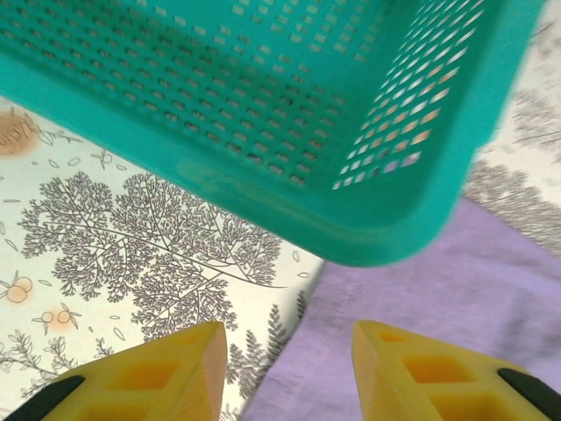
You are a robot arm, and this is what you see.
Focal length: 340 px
What's the approach-axis offset to the purple cloth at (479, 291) from the fingertips?
10.3 cm
Determine the left-right offset of the purple cloth from the fingertips.
12.3 cm to the right
